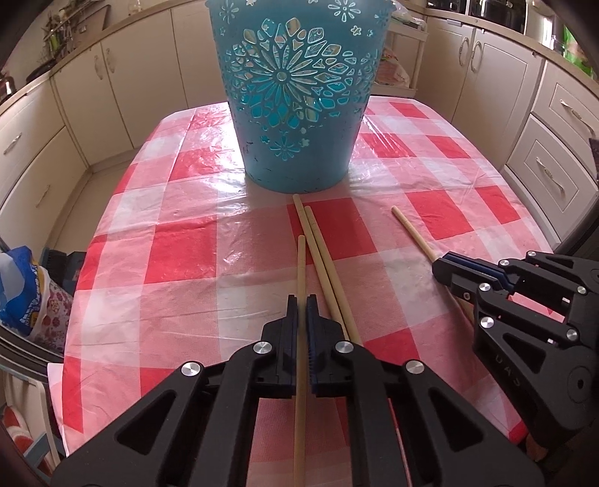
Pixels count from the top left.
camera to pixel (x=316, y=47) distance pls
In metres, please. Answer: About 0.09 m
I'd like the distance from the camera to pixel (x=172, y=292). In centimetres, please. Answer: About 13 cm
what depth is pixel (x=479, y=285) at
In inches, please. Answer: About 4 in
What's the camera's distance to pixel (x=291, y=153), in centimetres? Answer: About 15 cm
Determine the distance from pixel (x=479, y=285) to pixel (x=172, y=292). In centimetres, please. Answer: About 19 cm
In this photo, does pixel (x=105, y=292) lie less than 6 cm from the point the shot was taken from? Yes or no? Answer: No
